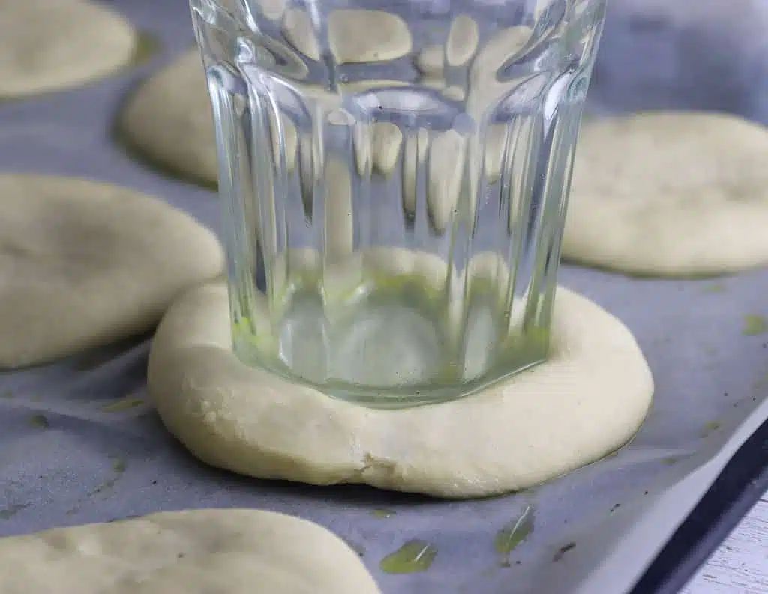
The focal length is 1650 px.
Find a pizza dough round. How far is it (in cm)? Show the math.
Location: (402, 439)
Opposite edges: (156, 404), (643, 415)
Apparent size = √((643 - 156)² + (415 - 404)²) = 487 px
Real size ≈ 8.8 cm
Depth = focal length · real size / apparent size = 1650 · 8.8 / 487 = 29.8 cm
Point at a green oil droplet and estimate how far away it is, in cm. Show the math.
Location: (514, 534)
Opposite edges: (499, 554), (532, 506)
Apparent size = √((532 - 499)² + (554 - 506)²) = 58 px
Real size ≈ 1.0 cm
Depth = focal length · real size / apparent size = 1650 · 1.0 / 58 = 28.4 cm
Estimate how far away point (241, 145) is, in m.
0.31
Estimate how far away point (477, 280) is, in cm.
31.2
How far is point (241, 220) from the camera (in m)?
0.31
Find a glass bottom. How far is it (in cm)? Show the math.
Location: (387, 339)
Opposite edges: (232, 332), (546, 346)
Apparent size = √((546 - 232)² + (346 - 332)²) = 314 px
Real size ≈ 6.0 cm
Depth = focal length · real size / apparent size = 1650 · 6.0 / 314 = 31.5 cm
